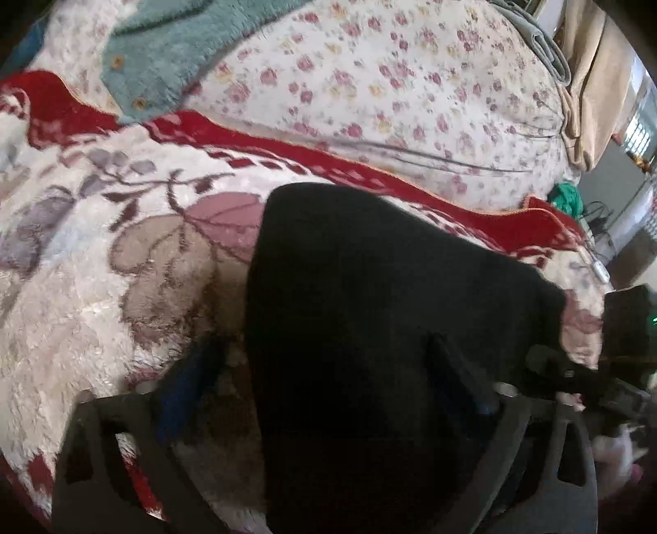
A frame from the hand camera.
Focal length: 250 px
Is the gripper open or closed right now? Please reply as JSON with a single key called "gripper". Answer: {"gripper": "open"}
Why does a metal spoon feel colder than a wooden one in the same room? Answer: Metal conducts heat away from your hand faster than wood does.
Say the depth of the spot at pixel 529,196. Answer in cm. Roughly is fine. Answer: Approx. 44 cm
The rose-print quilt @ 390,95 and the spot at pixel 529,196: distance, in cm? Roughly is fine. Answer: Approx. 42 cm
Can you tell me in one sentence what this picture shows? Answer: A wrist camera looks down past dark gripper fingers at a black piece of fabric lying on a fuzzy floral blanket with a red border, with more flower-patterned bedding and a teal fuzzy item behind it.
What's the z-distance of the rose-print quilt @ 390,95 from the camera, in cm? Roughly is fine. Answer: Approx. 33 cm
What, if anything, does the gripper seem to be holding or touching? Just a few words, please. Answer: Possibly touching the black fabric
